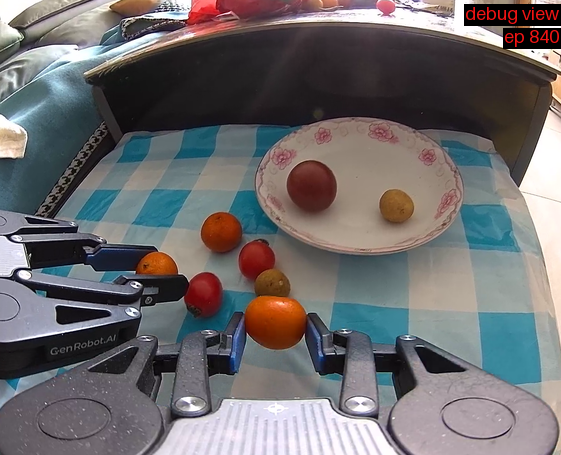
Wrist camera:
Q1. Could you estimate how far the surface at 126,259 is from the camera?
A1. roughly 17.4 centimeters

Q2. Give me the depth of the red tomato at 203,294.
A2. roughly 19.1 centimeters

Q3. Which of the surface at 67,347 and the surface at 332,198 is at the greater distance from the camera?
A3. the surface at 332,198

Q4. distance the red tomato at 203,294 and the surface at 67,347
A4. roughly 11.5 centimeters

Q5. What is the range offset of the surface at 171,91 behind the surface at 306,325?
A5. roughly 21.6 centimeters

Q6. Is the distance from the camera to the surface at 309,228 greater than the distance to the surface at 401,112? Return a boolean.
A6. false

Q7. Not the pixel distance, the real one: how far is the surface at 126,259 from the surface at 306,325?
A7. roughly 12.7 centimeters

